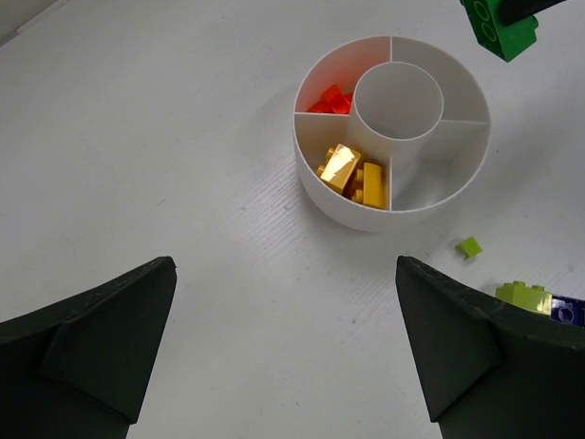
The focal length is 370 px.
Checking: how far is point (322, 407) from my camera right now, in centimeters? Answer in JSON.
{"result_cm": 31.3}
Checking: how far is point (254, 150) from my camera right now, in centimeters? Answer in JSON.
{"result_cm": 37.7}
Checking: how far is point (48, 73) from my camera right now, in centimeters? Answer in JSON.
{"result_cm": 40.9}
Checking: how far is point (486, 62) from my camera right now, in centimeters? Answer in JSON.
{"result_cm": 39.4}
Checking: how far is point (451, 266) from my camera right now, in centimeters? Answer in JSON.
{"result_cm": 34.0}
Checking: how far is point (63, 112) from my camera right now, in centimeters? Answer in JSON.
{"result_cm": 39.5}
